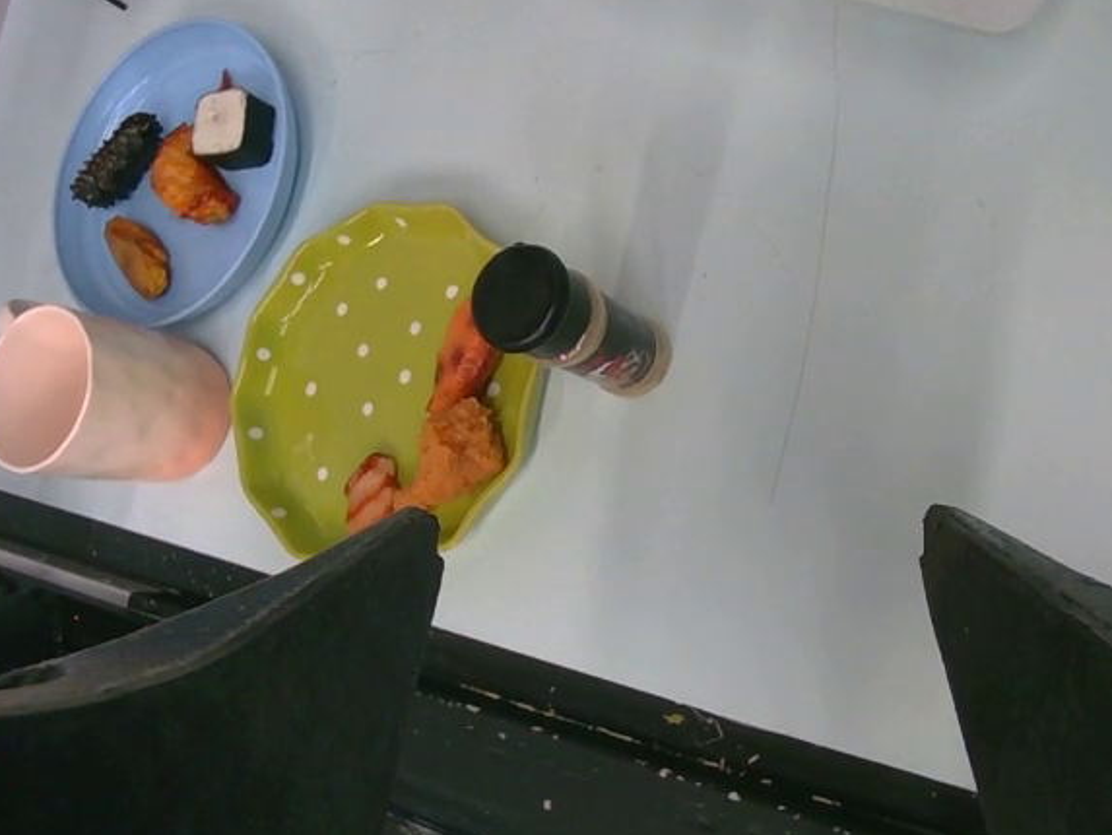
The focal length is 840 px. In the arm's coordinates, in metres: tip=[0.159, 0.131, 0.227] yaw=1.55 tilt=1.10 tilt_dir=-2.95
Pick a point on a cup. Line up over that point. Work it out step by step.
Cup: pixel (101, 391)
Spot straight below the gripper: (883, 555)
Gap right in the picture ≈ -0.367 m
Gap up in the picture ≈ 0.081 m
Picture right, in the arm's axes = (cos(yaw), sin(yaw)) = (cos(1.55), sin(1.55)) = (0.021, 1.000)
Picture up, in the arm's axes = (-sin(yaw), cos(yaw)) = (-1.000, 0.021)
Move = gap right × picture right + gap up × picture up = -0.367 × (0.021, 1.000) + 0.081 × (-1.000, 0.021) = (-0.089, -0.365) m
Goal = tip + move = (0.159, 0.131) + (-0.089, -0.365) = (0.070, -0.234) m
Length of the move = √((-0.089)² + (-0.365)²) = 0.376 m
Lined up before the move (within 0.02 m)? 0.376 ≥ 0.02, so no
